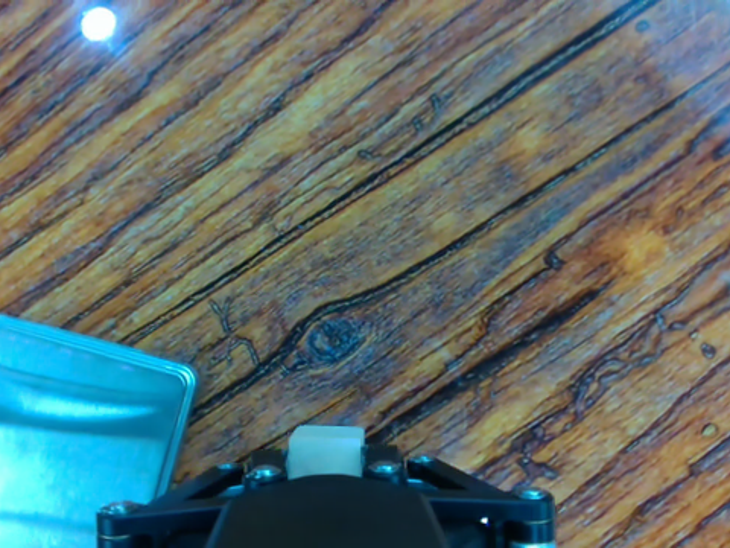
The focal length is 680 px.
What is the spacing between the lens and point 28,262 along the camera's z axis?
1.015ft

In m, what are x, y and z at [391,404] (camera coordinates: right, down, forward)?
(0.012, 0.056, 0.298)

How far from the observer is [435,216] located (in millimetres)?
303

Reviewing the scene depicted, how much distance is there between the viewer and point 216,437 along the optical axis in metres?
0.301

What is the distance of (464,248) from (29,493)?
21.7cm

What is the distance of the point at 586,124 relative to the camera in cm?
30.2

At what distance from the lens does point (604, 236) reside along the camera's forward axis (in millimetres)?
299

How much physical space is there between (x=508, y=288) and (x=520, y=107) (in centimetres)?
7.9

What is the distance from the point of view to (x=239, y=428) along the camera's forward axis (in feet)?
0.988

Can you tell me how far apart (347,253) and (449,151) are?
63 millimetres

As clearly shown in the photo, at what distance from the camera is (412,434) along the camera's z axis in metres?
0.297

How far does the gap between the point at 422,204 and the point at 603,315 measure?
90 mm

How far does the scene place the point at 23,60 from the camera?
315mm

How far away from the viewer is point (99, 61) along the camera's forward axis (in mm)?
313

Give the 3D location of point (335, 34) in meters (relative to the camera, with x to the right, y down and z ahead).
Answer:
(-0.013, -0.107, 0.309)

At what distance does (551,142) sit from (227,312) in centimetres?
16.0

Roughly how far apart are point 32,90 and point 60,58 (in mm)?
20

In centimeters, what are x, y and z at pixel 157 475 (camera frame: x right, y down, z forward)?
(-8.9, 8.6, 29.0)
